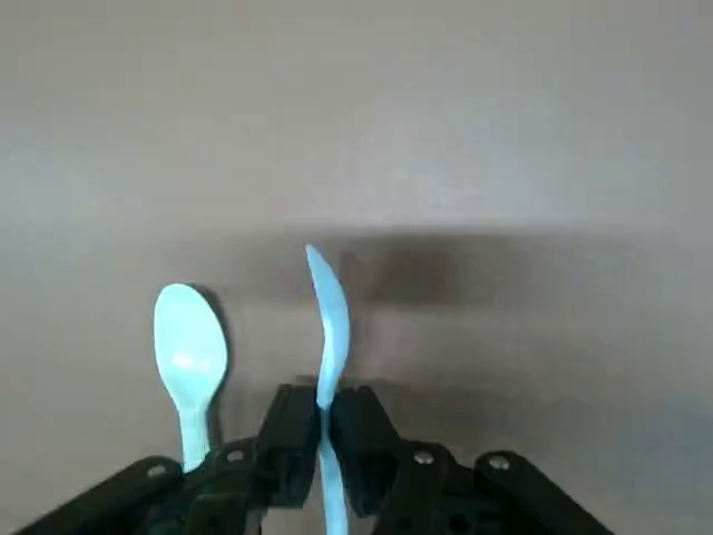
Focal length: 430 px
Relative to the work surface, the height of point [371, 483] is 7.2 cm.
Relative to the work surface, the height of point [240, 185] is 0.0 cm.
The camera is 17.1 cm above the work surface.
